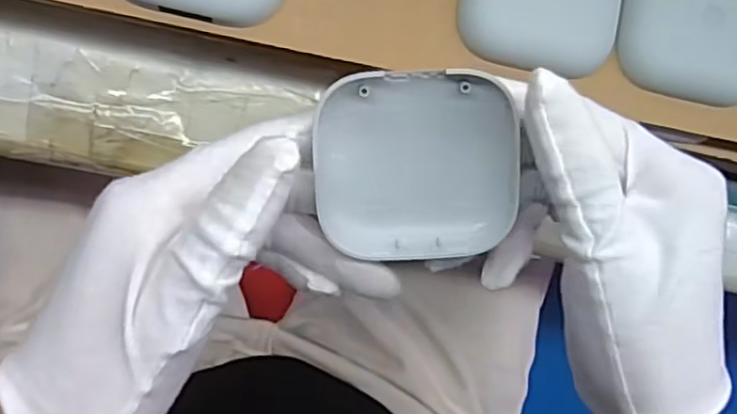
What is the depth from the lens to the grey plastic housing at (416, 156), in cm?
22.7
